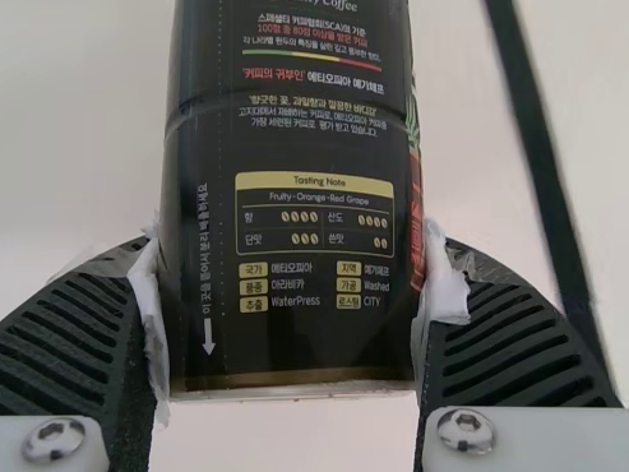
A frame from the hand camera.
Pixel (102, 1) — depth? Answer in a sentence.
From the viewpoint of this photo, pixel (102, 1) is 26.5cm away.
Can you tell how far pixel (7, 301) is from the camera? Answer in a sentence.
From where the picture was taken, pixel (7, 301) is about 23.5cm away.
need distance pixel (32, 101) to pixel (7, 301)
Answer in a sentence.
The real-world distance between pixel (32, 101) and pixel (7, 301) is approximately 9.9cm.
How far does the camera sit from pixel (32, 101)? Answer in a sentence.
The z-distance from the camera to pixel (32, 101) is 25.2cm.
Compare the depth of pixel (214, 464) and pixel (542, 165). Which is farther? Answer in a sentence.
Of pixel (214, 464) and pixel (542, 165), the more remote from the camera is pixel (542, 165).
